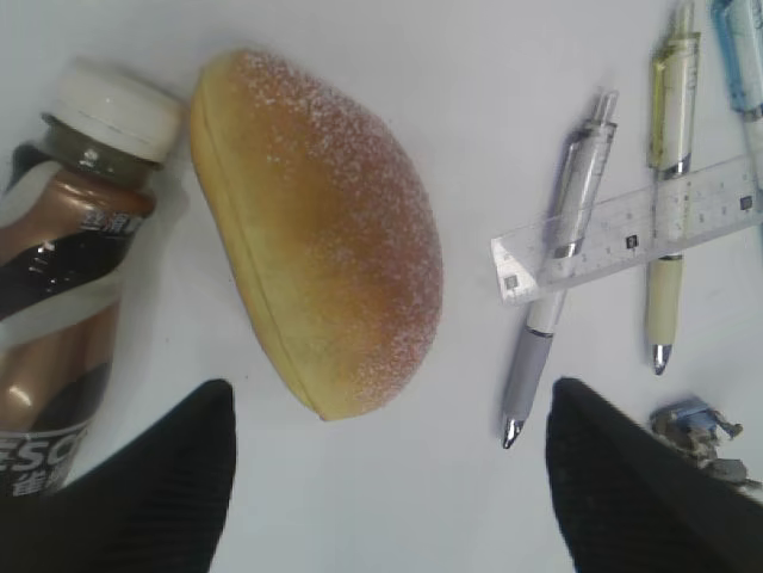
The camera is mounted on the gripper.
Q: Am I supposed to move up or down in my camera frame to point at the bread?
A: up
Q: Would a 9.5 cm advance of the TCP along its approach vector fall short of the bread?
A: no
Q: Am I to the right of the bread, meaning I should slide left?
A: yes
